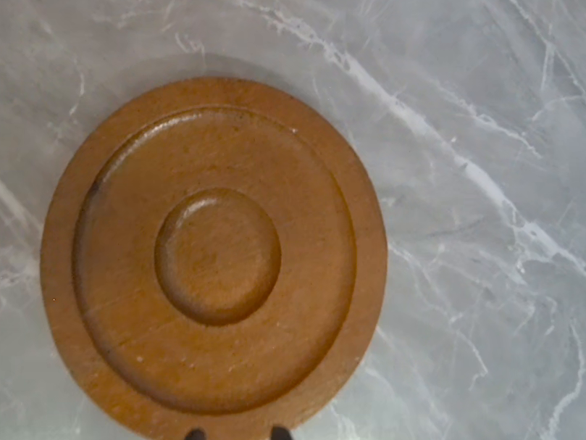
Which is closer to where the photo was taken from, point (433, 158) or point (123, 153)? -> That would be point (123, 153).
Which one is closer up, point (161, 399) or point (411, 104)? -> It looks like point (161, 399) is nearer.
Need to know the nearer one: point (316, 396) or point (461, 98). -> Closer: point (316, 396)
From this vantage point, how far off is point (428, 227)? Use centimeters. -> Looks like 18.2 cm.
how far point (123, 153) from point (316, 396)
Use centimeters. -> Close to 9.4 cm.
